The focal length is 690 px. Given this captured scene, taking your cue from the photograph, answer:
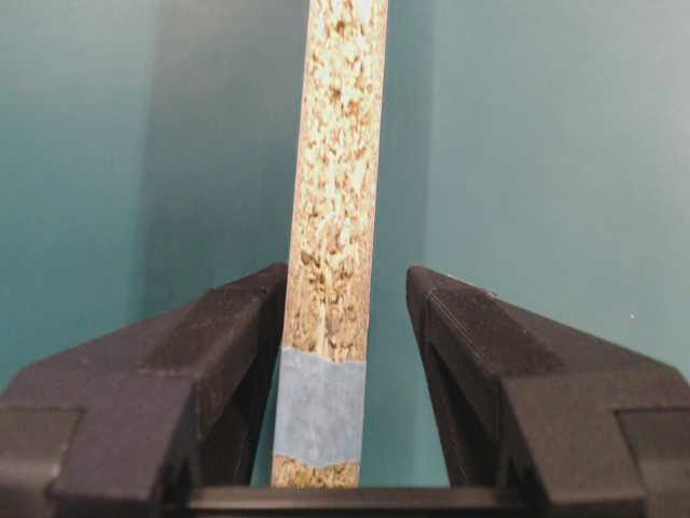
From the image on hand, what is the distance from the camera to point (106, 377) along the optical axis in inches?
3.15

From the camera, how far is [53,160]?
17.4 cm

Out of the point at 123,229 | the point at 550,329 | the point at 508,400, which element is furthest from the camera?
the point at 123,229

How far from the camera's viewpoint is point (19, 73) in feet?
0.577

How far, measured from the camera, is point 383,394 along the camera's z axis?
0.171 m

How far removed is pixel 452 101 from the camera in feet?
0.595

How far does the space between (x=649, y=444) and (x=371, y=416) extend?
0.104 meters

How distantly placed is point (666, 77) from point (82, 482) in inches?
7.07

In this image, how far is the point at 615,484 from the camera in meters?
0.068

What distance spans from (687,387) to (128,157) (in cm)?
14.0

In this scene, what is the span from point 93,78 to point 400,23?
0.082 metres

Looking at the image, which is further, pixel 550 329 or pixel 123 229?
pixel 123 229

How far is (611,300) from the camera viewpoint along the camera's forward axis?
0.178 metres

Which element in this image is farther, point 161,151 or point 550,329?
point 161,151

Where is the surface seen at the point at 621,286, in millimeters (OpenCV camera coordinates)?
(76, 8, 179)

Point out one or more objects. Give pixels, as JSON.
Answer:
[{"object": "blue tape band", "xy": [317, 406]}]

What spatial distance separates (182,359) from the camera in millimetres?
86

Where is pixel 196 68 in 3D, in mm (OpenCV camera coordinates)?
(-35, -48, 178)
